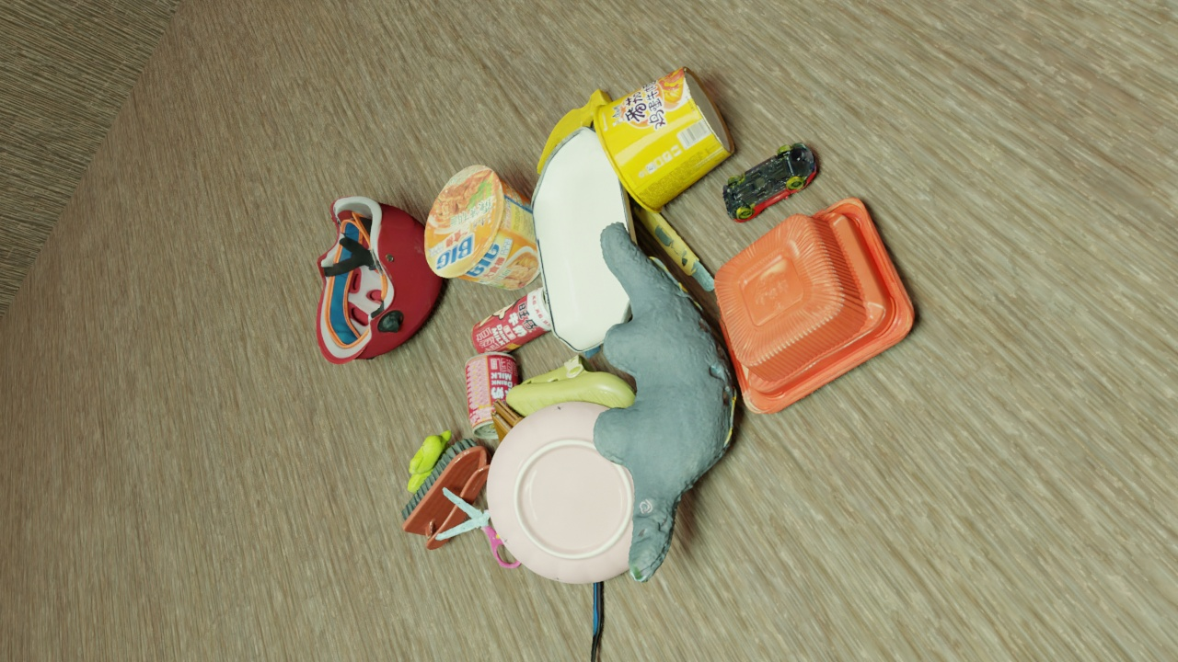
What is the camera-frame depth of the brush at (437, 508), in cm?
106.3
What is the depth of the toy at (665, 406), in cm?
83.2
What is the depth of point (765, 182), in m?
0.864
